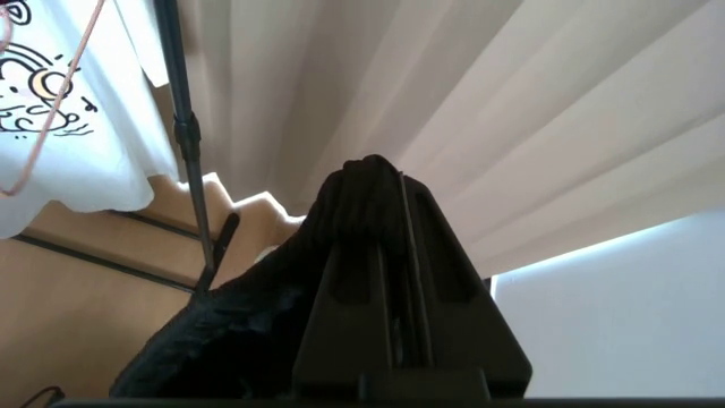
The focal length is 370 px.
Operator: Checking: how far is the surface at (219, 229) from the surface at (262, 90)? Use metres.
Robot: 0.651 m
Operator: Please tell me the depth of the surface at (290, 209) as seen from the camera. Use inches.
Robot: 52.2 in
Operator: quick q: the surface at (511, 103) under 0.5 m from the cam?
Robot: No
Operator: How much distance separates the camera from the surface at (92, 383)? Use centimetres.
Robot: 98.4 cm
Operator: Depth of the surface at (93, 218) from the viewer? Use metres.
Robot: 1.138 m
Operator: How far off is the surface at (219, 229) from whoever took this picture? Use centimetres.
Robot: 125.0 cm
